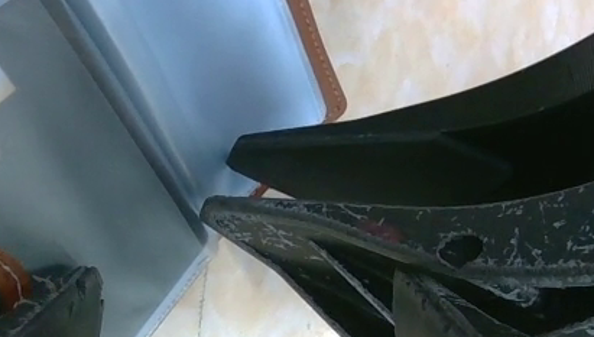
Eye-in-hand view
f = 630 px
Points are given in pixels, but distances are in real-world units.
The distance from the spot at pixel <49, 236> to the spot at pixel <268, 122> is 8.4 centimetres.
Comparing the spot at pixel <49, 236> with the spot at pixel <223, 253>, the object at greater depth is the spot at pixel <223, 253>.
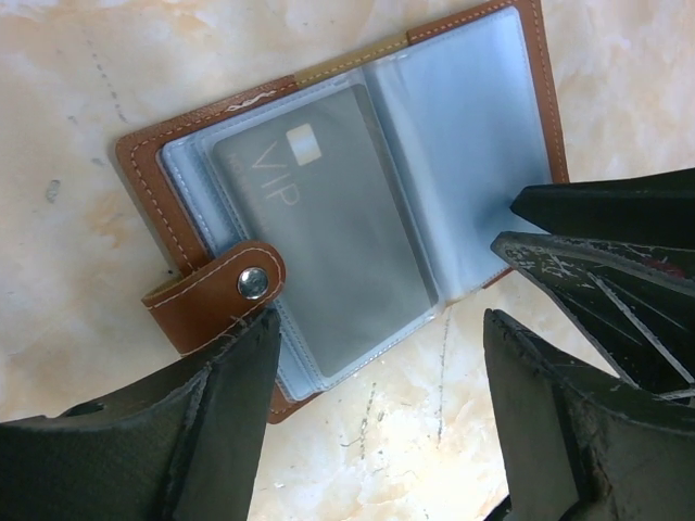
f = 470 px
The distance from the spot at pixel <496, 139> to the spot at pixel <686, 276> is 8.5 centimetres.
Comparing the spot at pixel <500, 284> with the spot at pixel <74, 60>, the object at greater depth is the spot at pixel <500, 284>.
